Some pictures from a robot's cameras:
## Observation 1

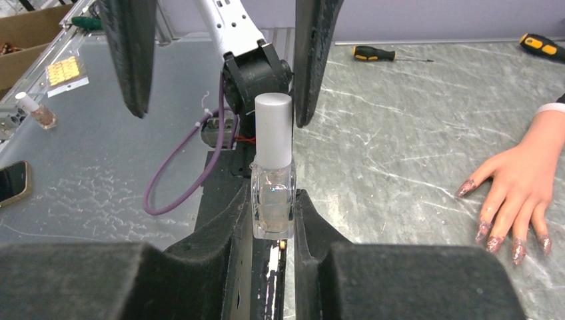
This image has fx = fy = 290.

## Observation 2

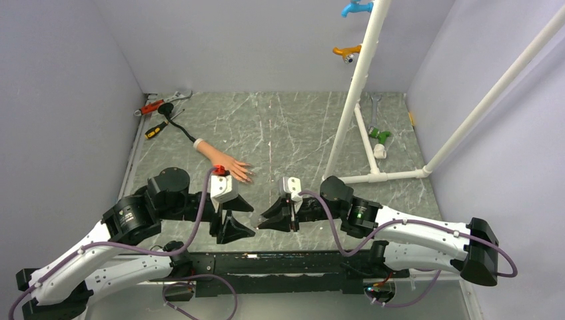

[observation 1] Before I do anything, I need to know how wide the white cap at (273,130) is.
1.4 centimeters
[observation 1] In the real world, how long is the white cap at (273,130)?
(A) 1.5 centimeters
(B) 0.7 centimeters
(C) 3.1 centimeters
C
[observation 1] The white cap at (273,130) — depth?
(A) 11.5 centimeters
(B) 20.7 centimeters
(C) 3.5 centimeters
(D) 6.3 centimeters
A
